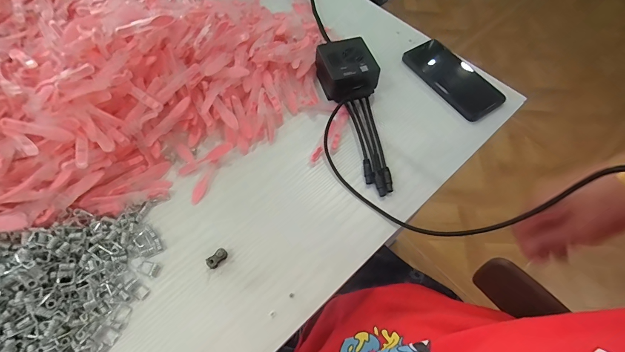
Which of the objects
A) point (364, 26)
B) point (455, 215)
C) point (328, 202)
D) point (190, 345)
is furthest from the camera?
point (455, 215)

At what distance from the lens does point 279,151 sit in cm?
42.1

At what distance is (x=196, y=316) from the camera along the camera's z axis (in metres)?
0.314

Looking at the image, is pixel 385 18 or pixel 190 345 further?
pixel 385 18

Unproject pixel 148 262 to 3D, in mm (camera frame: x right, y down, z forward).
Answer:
(-182, 96, 343)

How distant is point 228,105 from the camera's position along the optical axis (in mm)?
427

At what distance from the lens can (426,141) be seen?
43.1 centimetres

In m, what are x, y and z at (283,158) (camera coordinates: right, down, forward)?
(-0.039, -0.024, 0.417)

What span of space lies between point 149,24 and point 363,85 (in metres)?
0.290

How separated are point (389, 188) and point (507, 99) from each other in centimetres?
24.6

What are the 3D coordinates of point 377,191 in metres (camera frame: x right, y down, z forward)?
(0.082, 0.020, 0.388)

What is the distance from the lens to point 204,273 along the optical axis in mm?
340

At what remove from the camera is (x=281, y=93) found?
0.445m

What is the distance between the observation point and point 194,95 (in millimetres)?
421

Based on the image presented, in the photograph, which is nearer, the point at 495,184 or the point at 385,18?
the point at 385,18

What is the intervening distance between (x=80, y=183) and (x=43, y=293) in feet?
0.374

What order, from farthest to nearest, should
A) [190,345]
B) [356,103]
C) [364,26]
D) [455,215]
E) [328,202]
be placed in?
[455,215]
[364,26]
[356,103]
[328,202]
[190,345]

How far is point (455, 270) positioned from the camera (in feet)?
3.631

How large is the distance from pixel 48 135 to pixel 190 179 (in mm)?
153

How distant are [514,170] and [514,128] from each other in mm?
204

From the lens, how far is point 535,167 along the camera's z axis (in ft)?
4.563

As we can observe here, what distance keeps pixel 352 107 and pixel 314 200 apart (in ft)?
0.498

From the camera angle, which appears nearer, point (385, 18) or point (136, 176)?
point (136, 176)
